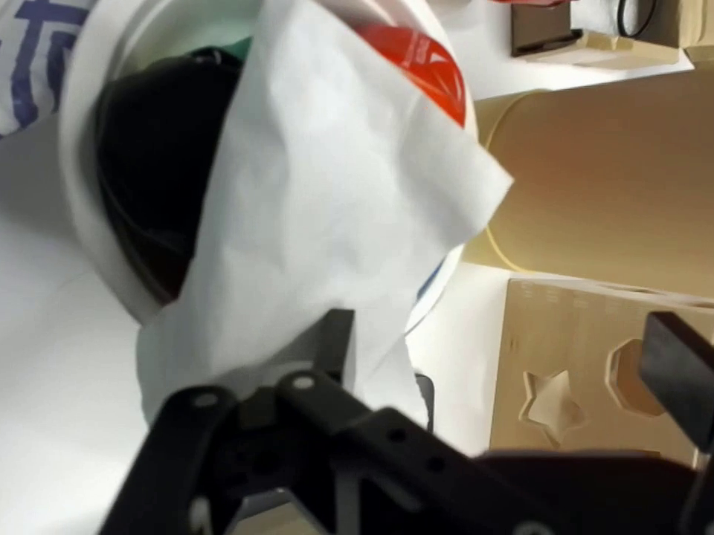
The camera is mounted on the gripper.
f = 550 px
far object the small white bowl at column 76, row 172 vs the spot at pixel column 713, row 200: spot at pixel column 713, row 200
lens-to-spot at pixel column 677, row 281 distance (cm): 20.4
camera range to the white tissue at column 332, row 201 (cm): 14.1
